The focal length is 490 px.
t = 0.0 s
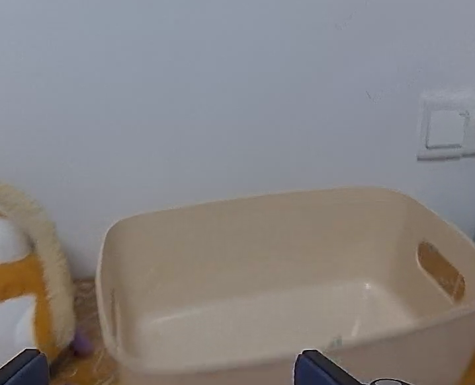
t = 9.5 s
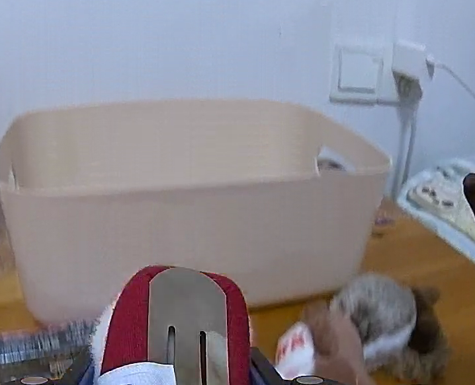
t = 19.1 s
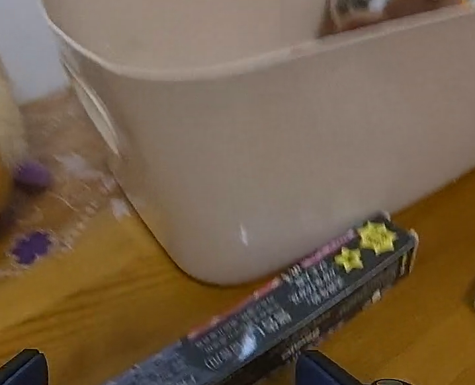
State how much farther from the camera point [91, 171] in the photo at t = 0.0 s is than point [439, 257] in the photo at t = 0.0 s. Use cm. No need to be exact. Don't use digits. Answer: Nine centimetres.
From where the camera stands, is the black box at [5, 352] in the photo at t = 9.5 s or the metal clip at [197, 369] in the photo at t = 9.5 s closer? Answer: The metal clip.
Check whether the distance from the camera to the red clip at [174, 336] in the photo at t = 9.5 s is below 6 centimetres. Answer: No.
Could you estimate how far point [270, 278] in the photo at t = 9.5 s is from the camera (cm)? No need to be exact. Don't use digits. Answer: Thirty-six centimetres.
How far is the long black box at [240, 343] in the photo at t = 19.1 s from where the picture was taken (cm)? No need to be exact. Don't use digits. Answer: Eighteen centimetres.
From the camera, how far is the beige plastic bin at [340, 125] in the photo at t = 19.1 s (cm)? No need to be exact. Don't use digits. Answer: Eighteen centimetres.
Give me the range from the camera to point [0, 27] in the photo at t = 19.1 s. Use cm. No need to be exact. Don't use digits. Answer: Thirty-six centimetres.
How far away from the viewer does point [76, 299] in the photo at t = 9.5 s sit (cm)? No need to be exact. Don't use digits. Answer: Thirty-two centimetres.
